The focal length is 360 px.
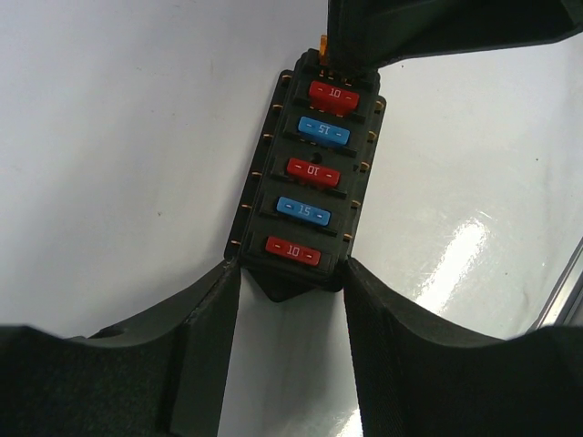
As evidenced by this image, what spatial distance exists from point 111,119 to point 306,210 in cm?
10.4

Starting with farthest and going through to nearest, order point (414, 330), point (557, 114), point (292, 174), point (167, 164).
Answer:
point (557, 114) → point (167, 164) → point (292, 174) → point (414, 330)

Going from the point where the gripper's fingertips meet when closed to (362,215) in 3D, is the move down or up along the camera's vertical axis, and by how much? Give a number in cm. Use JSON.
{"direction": "up", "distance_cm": 2.0}

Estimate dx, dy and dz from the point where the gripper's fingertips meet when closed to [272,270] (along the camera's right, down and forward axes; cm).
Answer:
(-0.1, 0.2, -0.8)

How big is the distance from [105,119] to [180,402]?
141 mm

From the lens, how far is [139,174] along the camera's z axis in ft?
0.54

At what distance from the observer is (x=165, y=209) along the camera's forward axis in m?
0.16

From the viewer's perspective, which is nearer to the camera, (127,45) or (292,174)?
(292,174)

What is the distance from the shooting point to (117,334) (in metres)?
0.07

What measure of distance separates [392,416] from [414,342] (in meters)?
0.02

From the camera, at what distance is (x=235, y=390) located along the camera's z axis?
0.494 ft

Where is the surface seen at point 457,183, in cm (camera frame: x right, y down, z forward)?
(8.2, -1.8, 17.6)

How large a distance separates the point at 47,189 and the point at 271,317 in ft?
0.38

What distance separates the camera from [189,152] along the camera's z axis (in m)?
0.17

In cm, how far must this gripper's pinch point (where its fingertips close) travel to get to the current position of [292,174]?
3.8

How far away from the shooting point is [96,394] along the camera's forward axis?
5.0 cm

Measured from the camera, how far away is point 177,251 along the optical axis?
0.16 metres

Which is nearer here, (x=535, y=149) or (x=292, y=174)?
(x=292, y=174)

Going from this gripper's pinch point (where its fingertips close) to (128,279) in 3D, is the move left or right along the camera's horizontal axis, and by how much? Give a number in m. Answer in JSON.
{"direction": "left", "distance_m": 0.065}

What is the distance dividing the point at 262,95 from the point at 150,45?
0.06 m

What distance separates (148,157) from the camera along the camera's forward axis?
165 mm

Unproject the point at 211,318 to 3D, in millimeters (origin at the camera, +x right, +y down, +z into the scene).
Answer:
(-23, 28, 101)

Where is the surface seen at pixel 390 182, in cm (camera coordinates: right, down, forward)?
(4.8, -1.8, 17.3)

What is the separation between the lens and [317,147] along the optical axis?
0.491 ft

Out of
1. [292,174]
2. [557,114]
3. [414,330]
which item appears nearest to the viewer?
[414,330]

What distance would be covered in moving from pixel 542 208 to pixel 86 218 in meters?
0.22

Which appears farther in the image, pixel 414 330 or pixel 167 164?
pixel 167 164
